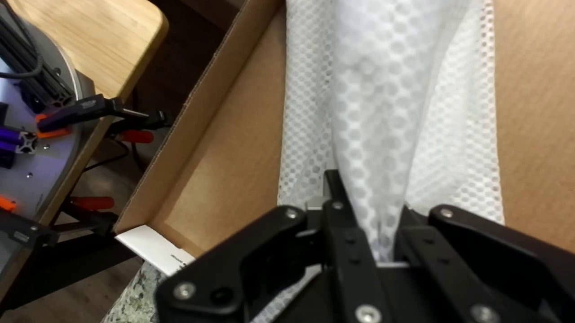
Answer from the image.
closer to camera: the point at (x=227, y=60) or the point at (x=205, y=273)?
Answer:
the point at (x=205, y=273)
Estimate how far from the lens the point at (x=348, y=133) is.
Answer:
13.0 cm
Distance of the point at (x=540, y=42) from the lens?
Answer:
21.3 cm
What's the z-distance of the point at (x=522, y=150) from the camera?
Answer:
21.6 cm
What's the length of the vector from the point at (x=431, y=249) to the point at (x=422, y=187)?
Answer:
10.2 cm
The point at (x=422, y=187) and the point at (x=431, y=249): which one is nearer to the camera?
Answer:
the point at (x=431, y=249)
